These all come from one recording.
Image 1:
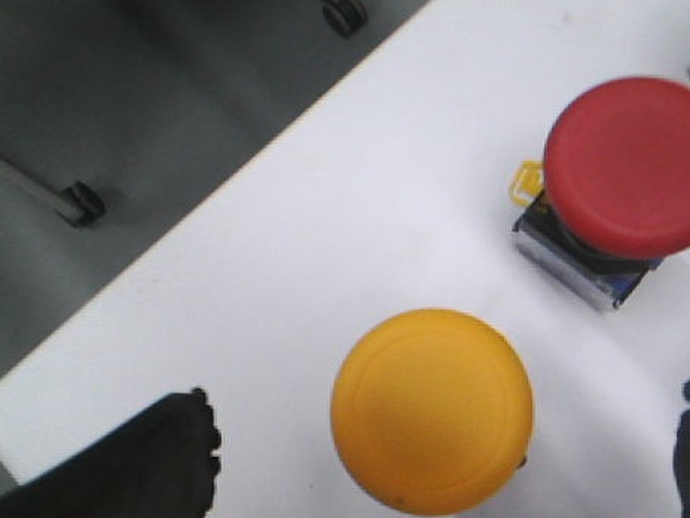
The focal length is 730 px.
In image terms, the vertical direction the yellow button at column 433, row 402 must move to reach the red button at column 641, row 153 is up.
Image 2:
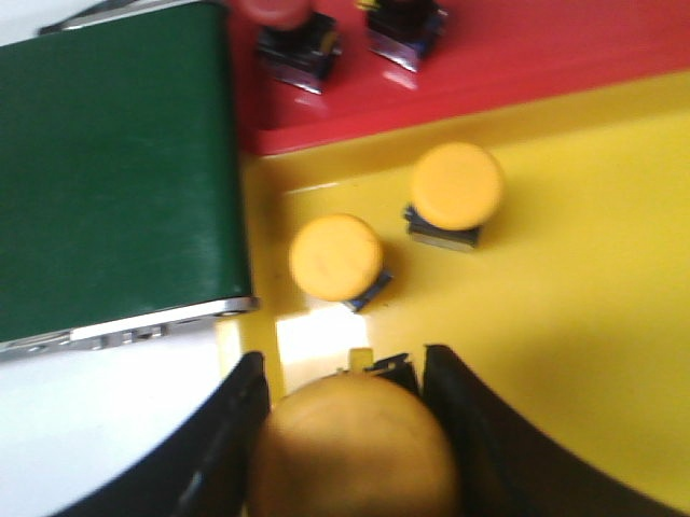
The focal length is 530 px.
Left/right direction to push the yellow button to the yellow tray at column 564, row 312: right.
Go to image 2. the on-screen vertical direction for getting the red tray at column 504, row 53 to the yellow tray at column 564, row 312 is down
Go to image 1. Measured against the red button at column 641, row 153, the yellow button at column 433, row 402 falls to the left in the image.
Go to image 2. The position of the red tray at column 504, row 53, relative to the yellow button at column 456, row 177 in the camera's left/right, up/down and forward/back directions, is 4.5 cm to the right, 8.2 cm up and 8.6 cm forward.
